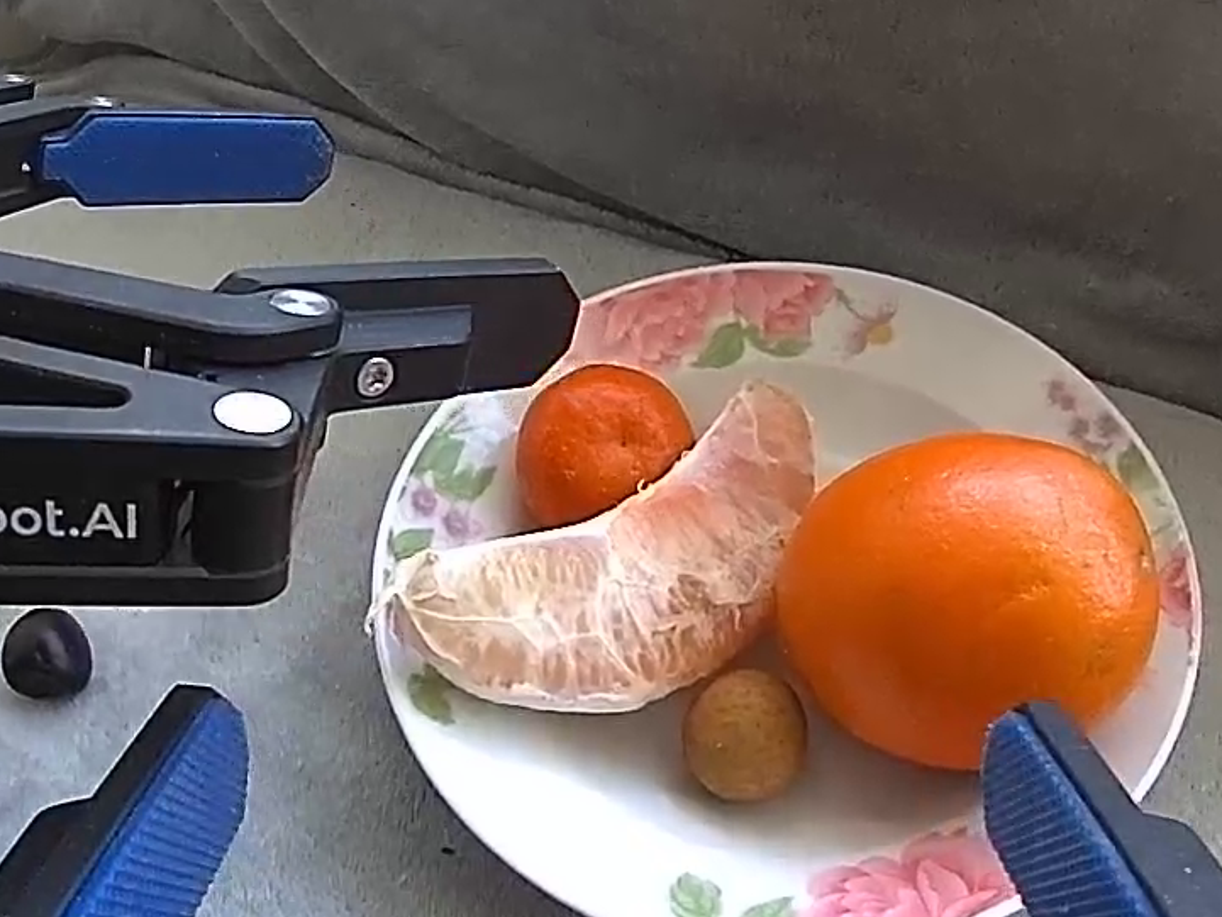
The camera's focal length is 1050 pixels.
Looking at the brown fruit near x=746, y=728, how wide is it? Tell me briefly.

2.4 cm wide.

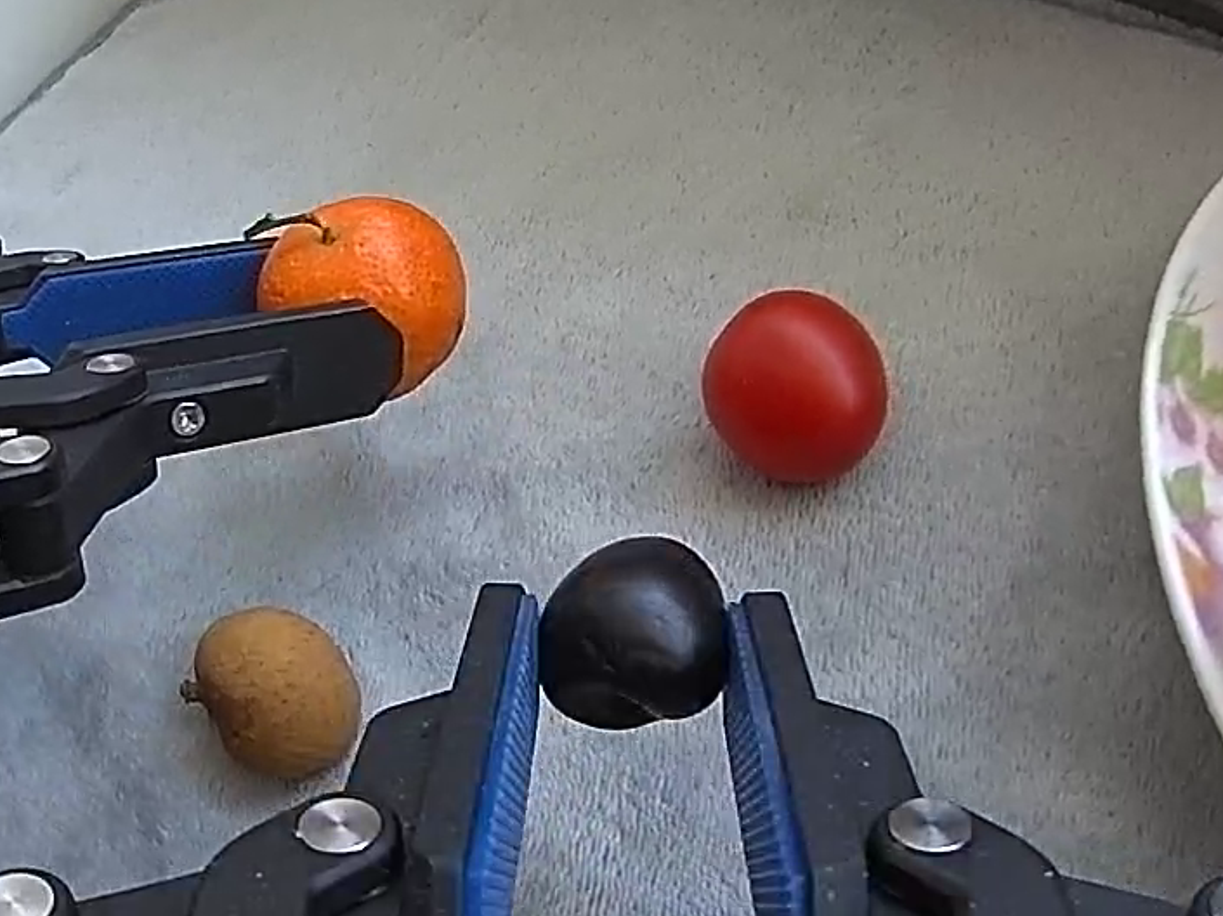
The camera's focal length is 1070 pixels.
Looking at the red tomato near x=798, y=394, how wide is it? Tell me briefly.

3.2 cm wide.

